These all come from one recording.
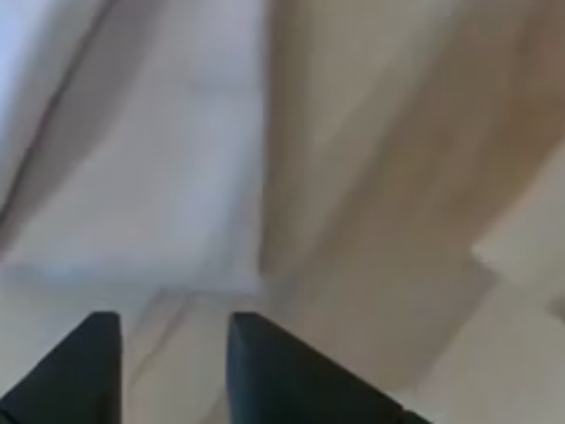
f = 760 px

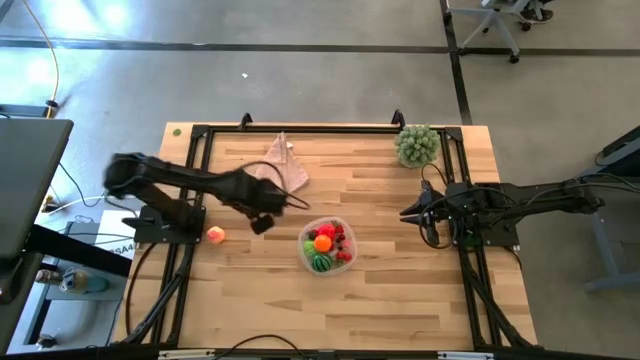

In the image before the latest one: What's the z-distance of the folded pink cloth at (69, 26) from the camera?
I'd say 18.5 cm.

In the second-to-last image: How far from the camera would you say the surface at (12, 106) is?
About 18.8 cm.

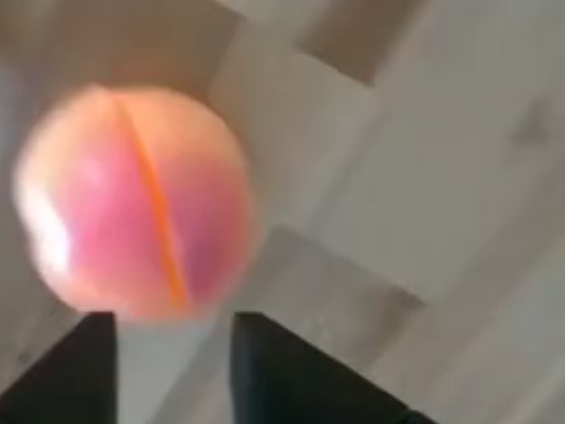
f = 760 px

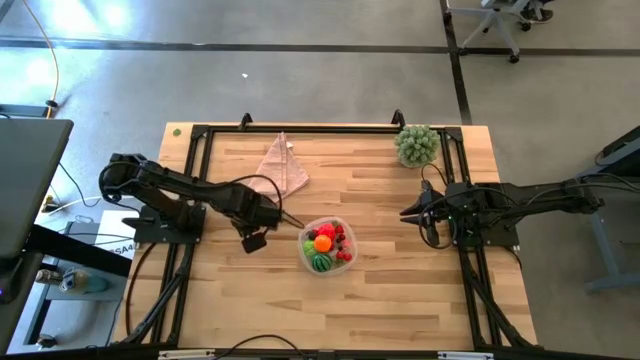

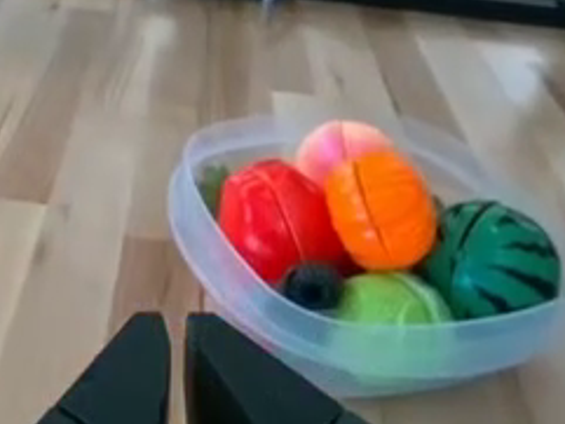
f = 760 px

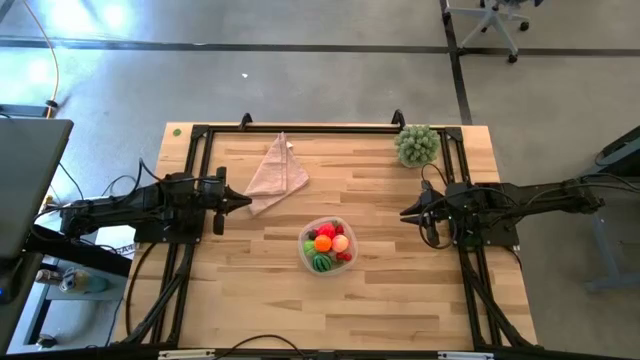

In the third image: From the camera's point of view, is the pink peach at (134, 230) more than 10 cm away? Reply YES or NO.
YES

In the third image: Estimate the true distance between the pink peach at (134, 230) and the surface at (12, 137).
The distance is about 5.5 cm.

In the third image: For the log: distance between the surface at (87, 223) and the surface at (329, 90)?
~6.9 cm

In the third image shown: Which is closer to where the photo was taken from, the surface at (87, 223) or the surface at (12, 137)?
I'd say the surface at (87, 223).

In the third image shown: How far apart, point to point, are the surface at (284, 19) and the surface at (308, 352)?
Roughly 10.7 cm in a straight line.

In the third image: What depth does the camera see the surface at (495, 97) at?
19.2 cm, roughly.

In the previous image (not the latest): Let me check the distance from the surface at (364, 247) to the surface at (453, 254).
It comes to 3.7 cm.

